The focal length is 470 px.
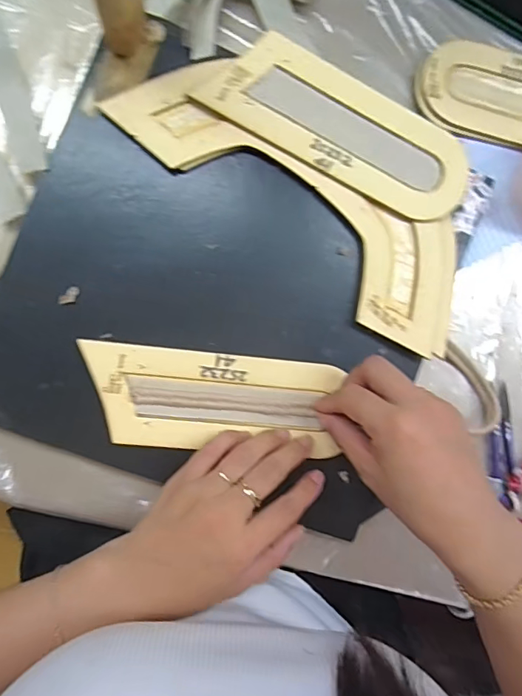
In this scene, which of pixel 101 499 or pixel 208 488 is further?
pixel 101 499

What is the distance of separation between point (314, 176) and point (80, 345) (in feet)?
0.664

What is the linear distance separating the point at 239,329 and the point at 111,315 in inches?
3.57

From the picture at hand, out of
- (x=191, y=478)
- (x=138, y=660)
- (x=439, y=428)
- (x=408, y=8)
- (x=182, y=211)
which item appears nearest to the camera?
(x=138, y=660)

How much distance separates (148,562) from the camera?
280 mm

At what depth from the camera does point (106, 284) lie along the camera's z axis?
331mm

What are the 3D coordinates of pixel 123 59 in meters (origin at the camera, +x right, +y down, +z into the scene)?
(-0.096, -0.201, 0.328)

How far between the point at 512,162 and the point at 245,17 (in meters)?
0.236

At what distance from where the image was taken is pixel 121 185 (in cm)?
33.0

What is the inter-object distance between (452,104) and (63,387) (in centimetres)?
36.6

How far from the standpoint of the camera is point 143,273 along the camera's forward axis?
1.093 feet

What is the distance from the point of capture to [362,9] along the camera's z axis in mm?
369

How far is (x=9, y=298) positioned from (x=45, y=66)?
17.0cm

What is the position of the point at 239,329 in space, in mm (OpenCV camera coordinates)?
(-15, -13, 340)

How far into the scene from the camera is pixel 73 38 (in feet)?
1.109

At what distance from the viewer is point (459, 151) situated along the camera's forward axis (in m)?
0.345

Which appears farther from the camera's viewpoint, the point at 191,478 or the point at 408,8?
the point at 408,8

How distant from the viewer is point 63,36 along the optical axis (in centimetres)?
33.8

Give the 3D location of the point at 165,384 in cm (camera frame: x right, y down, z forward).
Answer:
(-6.7, 2.6, 33.4)

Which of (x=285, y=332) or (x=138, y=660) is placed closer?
(x=138, y=660)

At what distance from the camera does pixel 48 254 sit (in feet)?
1.070

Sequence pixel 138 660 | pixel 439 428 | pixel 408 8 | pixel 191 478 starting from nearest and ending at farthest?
pixel 138 660, pixel 439 428, pixel 191 478, pixel 408 8

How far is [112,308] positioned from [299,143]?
0.176 m
